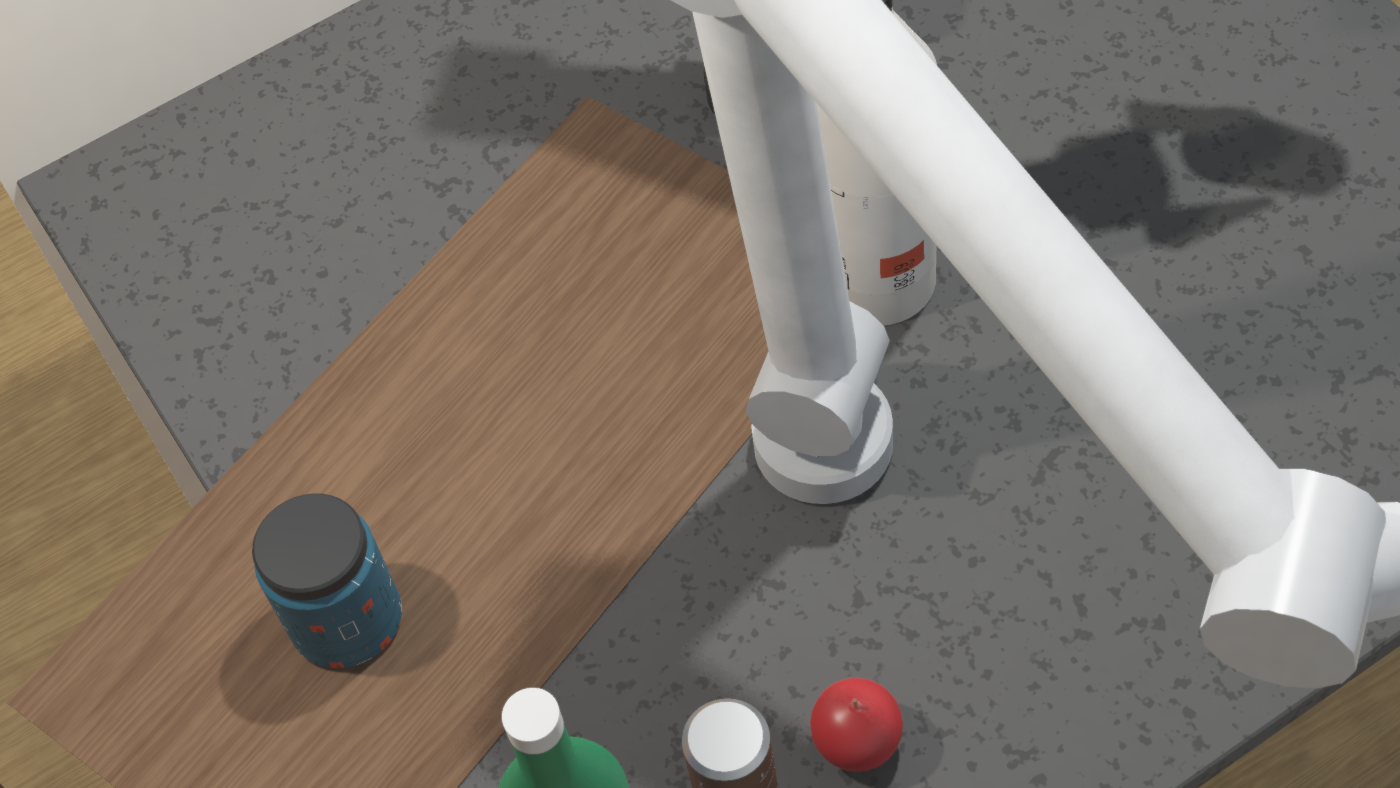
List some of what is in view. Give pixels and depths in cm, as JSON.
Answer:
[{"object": "jar", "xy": [326, 580], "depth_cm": 136.6}]

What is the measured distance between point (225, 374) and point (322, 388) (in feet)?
0.261

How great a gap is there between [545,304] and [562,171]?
0.130 meters

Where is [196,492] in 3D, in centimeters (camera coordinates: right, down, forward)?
(-51.5, 10.1, 215.6)

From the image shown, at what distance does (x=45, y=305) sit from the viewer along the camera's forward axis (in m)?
2.769

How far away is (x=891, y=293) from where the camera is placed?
5.053ft

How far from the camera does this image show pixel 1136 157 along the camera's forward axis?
164.0 centimetres

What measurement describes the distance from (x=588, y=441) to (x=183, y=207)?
16.29 inches

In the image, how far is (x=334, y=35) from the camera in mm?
1787

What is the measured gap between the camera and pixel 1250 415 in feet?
4.936

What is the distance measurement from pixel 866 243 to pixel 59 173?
0.691m

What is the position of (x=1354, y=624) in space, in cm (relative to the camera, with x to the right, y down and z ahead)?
(31.8, 11.2, 102.3)

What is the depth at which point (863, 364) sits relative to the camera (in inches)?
55.90

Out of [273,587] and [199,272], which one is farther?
[199,272]

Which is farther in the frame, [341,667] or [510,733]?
[341,667]

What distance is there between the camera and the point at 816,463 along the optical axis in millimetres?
1473

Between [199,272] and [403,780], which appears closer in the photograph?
[403,780]

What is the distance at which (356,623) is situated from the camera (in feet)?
4.629
